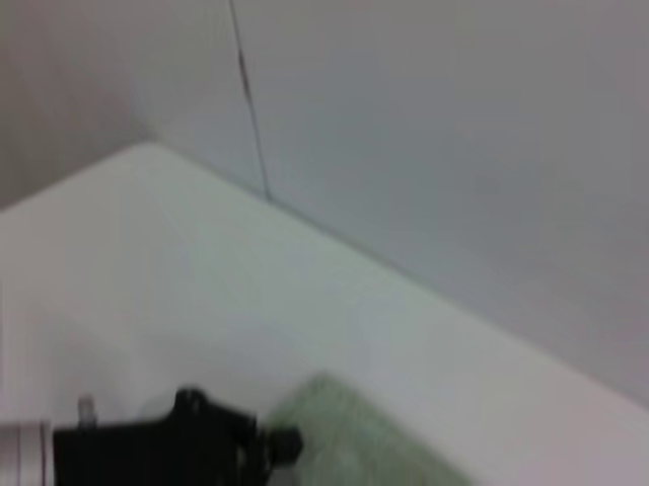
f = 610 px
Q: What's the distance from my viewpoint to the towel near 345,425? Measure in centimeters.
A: 41.1
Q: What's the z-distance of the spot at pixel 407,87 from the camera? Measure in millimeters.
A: 411
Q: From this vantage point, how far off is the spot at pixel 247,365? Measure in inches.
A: 18.3
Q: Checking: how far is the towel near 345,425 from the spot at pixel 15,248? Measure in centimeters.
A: 37.6
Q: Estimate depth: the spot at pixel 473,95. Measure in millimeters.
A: 378
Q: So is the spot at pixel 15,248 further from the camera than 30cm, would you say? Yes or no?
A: Yes
